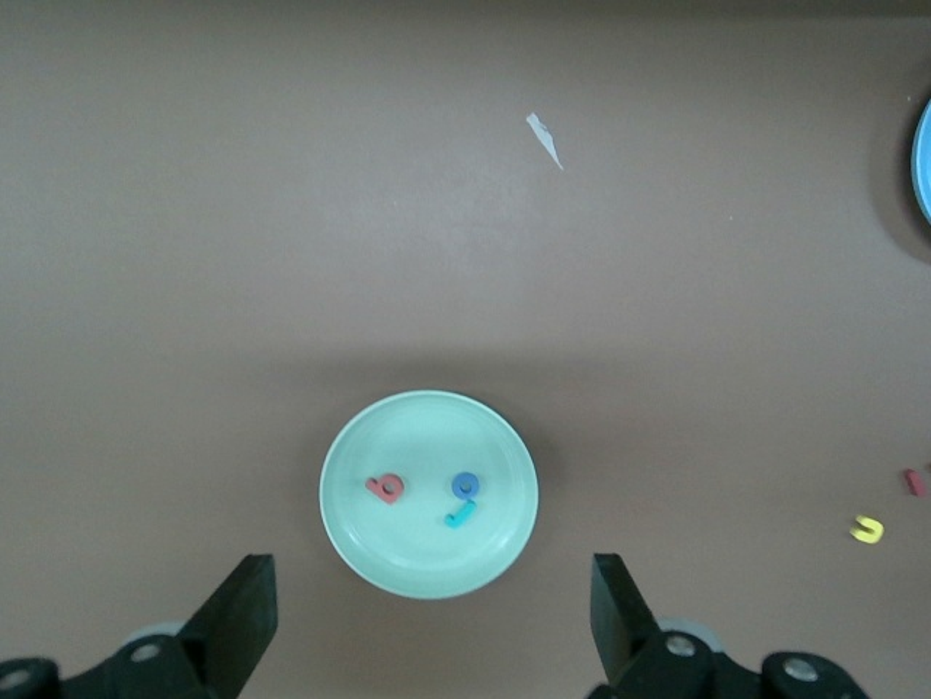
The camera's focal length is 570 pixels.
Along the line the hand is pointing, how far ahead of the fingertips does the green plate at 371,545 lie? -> About 14.0 inches
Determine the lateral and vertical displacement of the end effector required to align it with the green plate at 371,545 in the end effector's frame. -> Left: 3.3 inches / down: 5.9 inches
